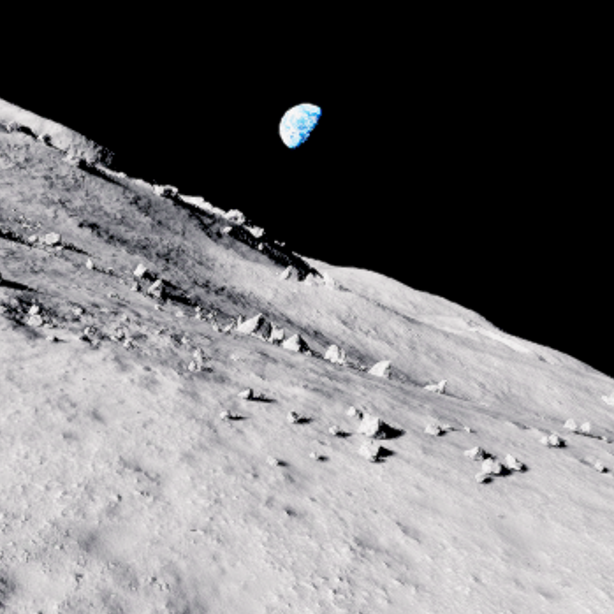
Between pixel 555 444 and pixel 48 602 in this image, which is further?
pixel 555 444

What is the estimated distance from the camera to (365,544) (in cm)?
875

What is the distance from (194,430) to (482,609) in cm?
657

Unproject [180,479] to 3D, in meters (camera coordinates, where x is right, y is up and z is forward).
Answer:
(-2.06, -2.91, 9.61)

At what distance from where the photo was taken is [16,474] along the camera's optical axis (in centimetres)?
874

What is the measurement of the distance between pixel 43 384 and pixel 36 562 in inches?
240

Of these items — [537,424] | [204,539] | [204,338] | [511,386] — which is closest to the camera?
[204,539]

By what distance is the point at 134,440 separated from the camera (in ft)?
35.2

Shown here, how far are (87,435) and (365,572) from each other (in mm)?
5542

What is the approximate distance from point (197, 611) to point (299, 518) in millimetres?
2684

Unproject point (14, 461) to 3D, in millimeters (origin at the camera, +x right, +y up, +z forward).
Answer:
(-4400, -2402, 9062)

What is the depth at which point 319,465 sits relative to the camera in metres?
11.5

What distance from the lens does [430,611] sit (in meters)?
7.49

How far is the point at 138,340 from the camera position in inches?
732

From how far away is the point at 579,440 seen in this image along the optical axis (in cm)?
1691

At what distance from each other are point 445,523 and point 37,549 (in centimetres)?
650

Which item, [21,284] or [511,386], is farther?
[511,386]

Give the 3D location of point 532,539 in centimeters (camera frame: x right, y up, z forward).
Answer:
(417, -430, 991)

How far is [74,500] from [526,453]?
36.4 ft

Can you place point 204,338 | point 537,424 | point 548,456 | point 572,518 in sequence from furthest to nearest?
point 204,338
point 537,424
point 548,456
point 572,518

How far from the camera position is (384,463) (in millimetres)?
12203

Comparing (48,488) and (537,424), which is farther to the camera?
(537,424)

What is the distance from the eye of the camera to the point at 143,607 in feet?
21.7
